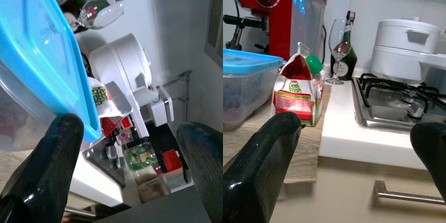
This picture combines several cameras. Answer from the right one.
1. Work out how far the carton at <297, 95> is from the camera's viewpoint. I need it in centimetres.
Around 26 cm.
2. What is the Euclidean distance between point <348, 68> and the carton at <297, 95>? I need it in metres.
Around 0.44 m.
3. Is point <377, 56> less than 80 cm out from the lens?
Yes.
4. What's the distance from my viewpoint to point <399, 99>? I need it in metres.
Around 0.48 m.
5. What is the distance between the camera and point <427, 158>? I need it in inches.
Around 3 in.
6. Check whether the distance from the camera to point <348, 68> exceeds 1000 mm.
No.
